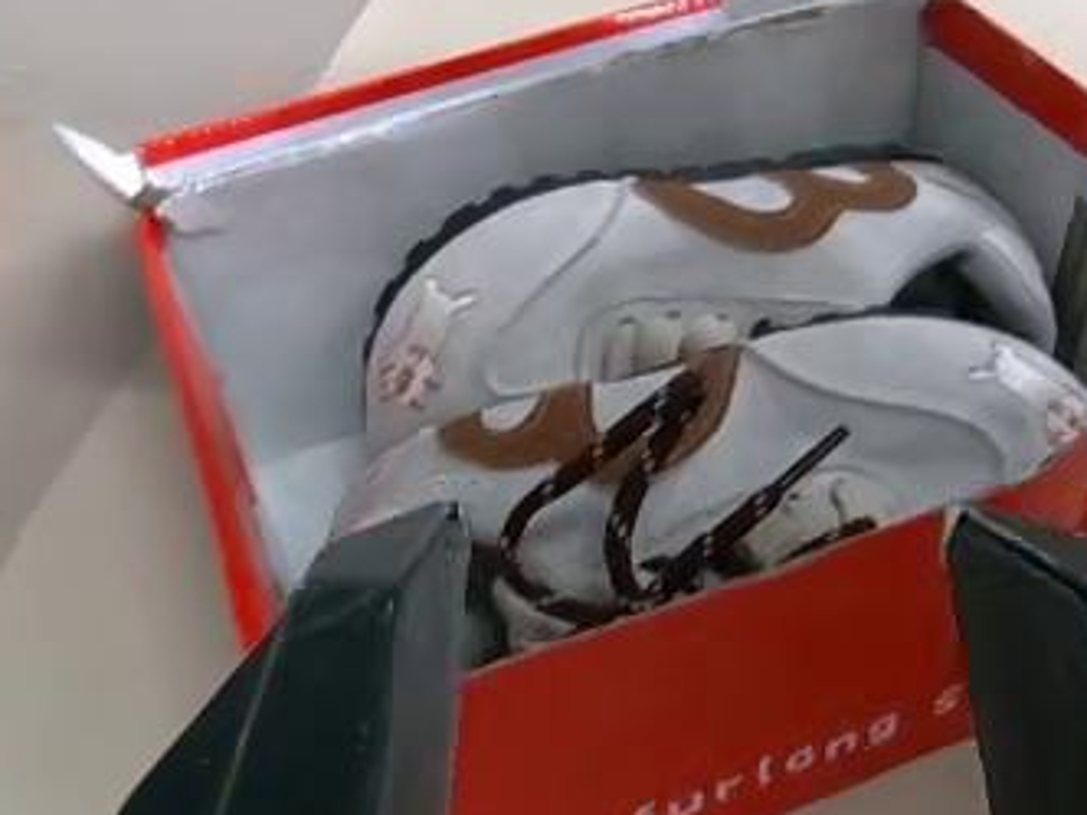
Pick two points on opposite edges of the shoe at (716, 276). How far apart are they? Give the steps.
True size ≈ 14.6 cm
Edges: (374, 329), (1015, 231)
Apparent size = √((1015 − 374)² + (329 − 231)²) = 648 px
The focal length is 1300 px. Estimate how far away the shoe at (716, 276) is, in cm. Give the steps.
Distance from the camera = focal length × true size / apparent size = 1300 × 14.6 / 648 = 29.3 cm
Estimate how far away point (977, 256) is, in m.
0.289
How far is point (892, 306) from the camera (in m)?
0.281
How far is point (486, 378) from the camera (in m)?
0.277
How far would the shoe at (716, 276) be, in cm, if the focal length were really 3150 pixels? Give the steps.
Distance from the camera = focal length × true size / apparent size = 3150 × 14.6 / 648 = 71.0 cm
